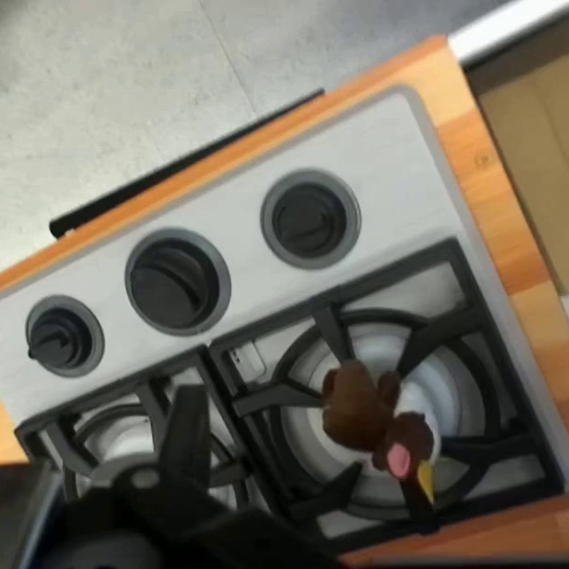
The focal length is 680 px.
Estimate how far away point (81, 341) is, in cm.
38.6
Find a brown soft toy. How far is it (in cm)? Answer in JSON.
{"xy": [364, 426], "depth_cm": 31.0}
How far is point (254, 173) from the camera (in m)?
0.34
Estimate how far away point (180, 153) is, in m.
0.96
